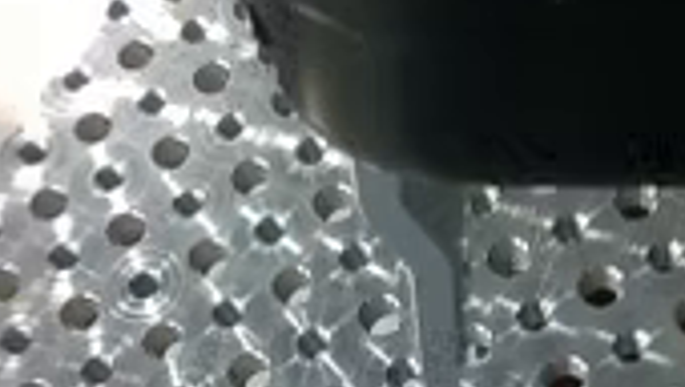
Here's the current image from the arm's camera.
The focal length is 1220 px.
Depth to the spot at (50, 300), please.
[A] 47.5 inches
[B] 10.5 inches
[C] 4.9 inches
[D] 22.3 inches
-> B
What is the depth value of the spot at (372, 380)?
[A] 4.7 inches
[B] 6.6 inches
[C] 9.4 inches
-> C
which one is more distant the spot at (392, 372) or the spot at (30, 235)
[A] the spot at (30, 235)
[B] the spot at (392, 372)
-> A
